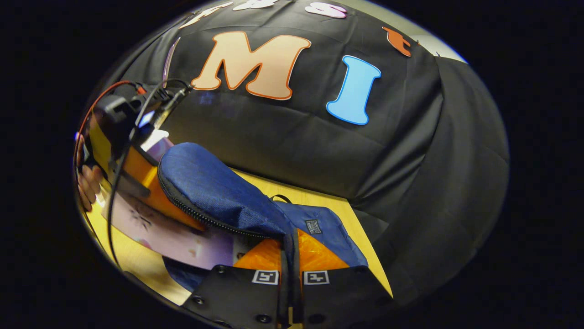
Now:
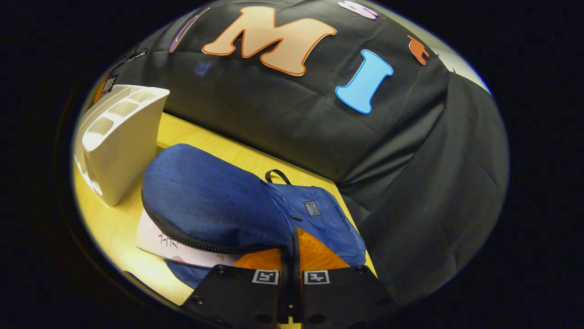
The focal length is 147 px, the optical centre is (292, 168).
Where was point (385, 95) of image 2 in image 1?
[379, 99]
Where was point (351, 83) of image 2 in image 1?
[341, 95]
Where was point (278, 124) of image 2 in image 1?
[278, 150]
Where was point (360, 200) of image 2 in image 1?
[377, 213]
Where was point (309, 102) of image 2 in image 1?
[303, 125]
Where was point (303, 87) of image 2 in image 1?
[294, 110]
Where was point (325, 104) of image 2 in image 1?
[319, 124]
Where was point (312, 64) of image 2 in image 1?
[297, 83]
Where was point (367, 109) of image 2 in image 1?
[364, 120]
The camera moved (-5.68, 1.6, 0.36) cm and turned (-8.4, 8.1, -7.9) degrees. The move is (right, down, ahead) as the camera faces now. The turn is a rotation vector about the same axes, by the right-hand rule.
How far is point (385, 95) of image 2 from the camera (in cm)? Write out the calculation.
Match in image 1: (379, 99)
Lens distortion: too large to triangulate
Depth ≈ 41.9 cm
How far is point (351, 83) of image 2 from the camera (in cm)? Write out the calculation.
Match in image 1: (341, 95)
Lens distortion: too large to triangulate
Depth ≈ 39.6 cm
